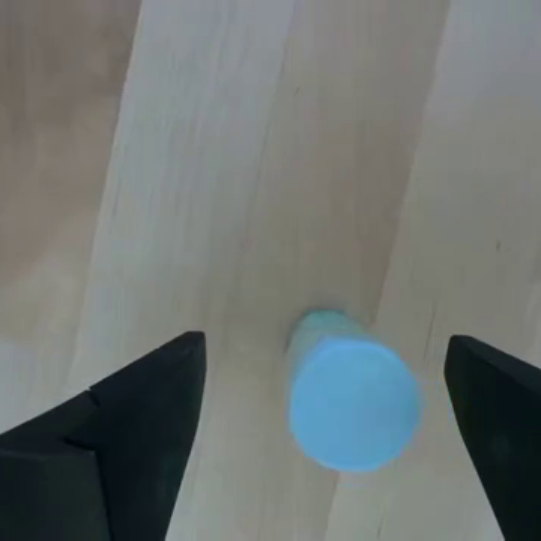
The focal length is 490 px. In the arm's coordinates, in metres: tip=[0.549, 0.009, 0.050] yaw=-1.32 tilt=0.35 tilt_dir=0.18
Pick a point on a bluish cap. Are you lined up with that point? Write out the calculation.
Bluish cap: pixel (353, 404)
Where the gripper would land: (329, 359)
Offset right in the image ≈ 0.003 m
Offset up in the image ≈ -0.006 m
Image right, in the arm's axes = (cos(yaw), sin(yaw)) = (cos(-1.32), sin(-1.32)) = (0.248, -0.969)
Image up, in the arm's axes = (-sin(yaw), cos(yaw)) = (0.969, 0.248)
Move = offset right × image right + offset up × image up = 0.003 × (0.248, -0.969) + (-0.006) × (0.969, 0.248) = (-0.005, -0.004) m
Goal = tip + move = (0.549, 0.009) + (-0.005, -0.004) = (0.544, 0.005) m
Length of the move = √((-0.005)² + (-0.004)²) = 0.006 m
Lined up (within 0.02 m)? 0.006 < 0.02, so yes
